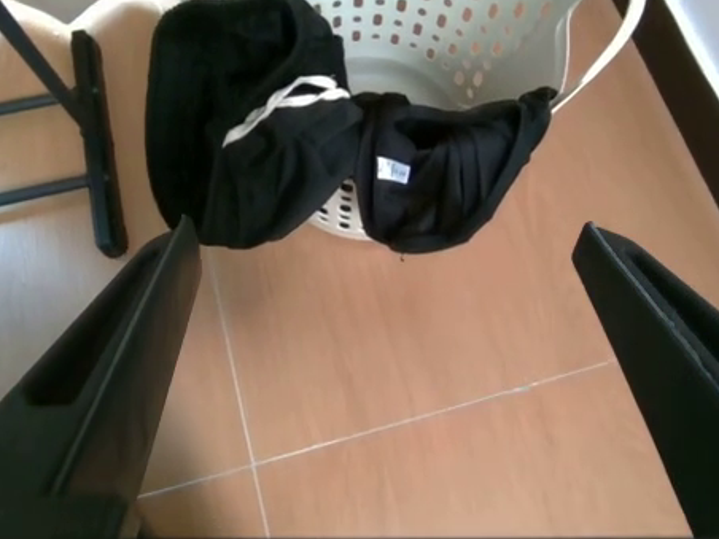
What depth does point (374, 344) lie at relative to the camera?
0.778 m

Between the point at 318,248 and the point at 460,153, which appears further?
the point at 318,248

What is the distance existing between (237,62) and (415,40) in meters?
0.415

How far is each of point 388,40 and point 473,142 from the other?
432 millimetres

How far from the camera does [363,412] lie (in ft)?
2.451

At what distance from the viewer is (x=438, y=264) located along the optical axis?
0.822 metres

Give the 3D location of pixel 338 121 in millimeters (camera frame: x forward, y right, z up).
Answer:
(484, -19, 139)

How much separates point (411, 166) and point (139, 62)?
0.659 m

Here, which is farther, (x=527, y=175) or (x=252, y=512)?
(x=527, y=175)

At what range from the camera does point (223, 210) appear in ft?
1.622

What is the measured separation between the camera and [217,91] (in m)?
0.492

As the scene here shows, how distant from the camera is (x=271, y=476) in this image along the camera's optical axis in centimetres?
71.3

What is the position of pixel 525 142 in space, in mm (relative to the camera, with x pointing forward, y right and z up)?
(484, 156, 119)

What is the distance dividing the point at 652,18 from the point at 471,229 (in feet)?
2.281

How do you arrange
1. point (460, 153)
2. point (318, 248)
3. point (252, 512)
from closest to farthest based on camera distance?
point (460, 153), point (252, 512), point (318, 248)

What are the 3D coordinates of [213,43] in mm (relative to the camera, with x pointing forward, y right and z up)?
(496, -140, 219)

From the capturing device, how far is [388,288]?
0.806m

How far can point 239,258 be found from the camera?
0.807 meters

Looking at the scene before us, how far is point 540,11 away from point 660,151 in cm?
42.8

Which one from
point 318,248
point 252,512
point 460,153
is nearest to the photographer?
point 460,153

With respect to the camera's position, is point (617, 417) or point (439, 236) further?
point (617, 417)

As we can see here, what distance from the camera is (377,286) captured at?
806 mm

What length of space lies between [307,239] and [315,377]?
217 millimetres
